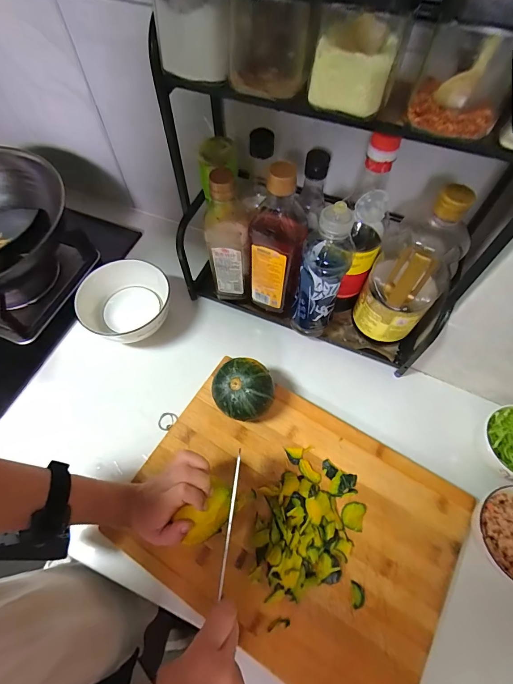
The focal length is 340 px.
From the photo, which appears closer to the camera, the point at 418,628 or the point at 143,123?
the point at 418,628

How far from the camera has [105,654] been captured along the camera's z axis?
34.5cm

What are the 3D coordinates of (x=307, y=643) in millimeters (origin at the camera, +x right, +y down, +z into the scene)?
(60, 352, 381)

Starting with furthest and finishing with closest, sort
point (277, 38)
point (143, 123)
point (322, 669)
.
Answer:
point (143, 123)
point (322, 669)
point (277, 38)

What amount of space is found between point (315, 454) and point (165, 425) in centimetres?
23.3

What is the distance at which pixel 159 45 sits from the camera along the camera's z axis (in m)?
0.345

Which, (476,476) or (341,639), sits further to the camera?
(476,476)

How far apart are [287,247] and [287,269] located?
42 millimetres

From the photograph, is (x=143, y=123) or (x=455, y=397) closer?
(x=455, y=397)

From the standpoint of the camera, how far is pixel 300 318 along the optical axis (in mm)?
540

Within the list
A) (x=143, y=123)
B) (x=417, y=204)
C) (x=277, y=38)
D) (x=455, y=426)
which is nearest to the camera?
(x=277, y=38)

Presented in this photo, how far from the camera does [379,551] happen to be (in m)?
0.428

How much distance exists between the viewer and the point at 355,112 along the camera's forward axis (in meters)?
0.310

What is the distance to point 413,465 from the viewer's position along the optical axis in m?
0.482

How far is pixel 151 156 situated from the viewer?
0.833 meters

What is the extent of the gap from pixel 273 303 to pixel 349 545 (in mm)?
365

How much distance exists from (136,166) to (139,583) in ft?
2.898

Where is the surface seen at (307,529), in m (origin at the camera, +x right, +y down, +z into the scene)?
(0.064, 0.238, 0.420)

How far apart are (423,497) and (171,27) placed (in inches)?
23.94

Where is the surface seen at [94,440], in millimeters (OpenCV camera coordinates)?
(-284, 173, 578)

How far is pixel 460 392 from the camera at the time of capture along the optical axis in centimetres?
56.4

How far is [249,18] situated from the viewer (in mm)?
291

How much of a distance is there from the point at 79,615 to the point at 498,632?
525 mm
